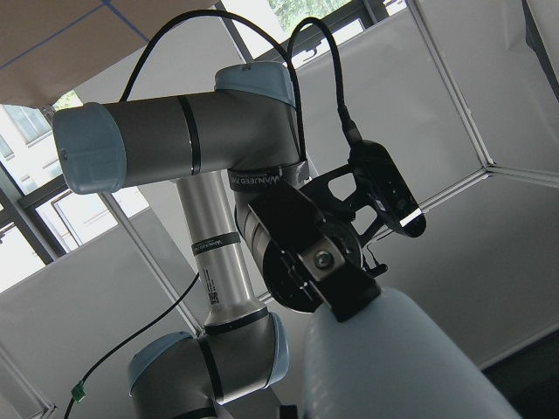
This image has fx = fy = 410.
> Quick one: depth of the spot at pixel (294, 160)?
The z-distance from the camera to the spot at pixel (294, 160) is 420 mm.
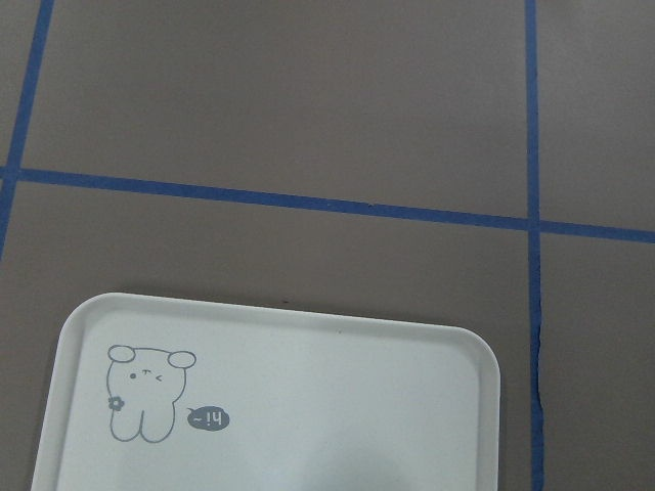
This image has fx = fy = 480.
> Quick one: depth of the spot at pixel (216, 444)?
The z-distance from the camera to the spot at pixel (216, 444) is 327 mm.
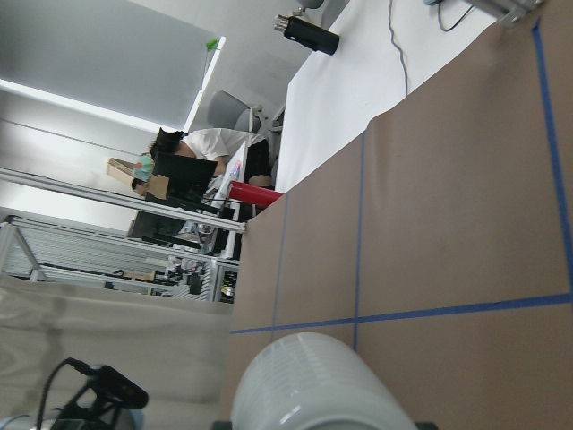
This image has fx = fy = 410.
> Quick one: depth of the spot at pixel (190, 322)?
The z-distance from the camera to the spot at pixel (190, 322) is 1984 mm.
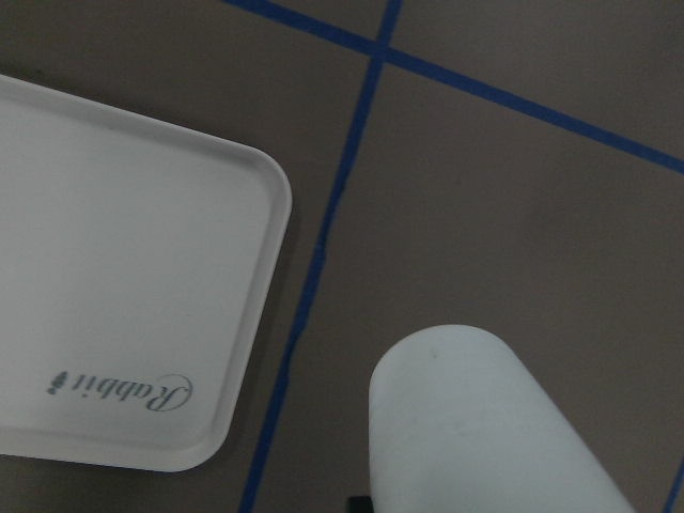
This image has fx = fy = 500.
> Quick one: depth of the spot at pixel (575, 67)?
The z-distance from the camera to the spot at pixel (575, 67) is 370 mm.
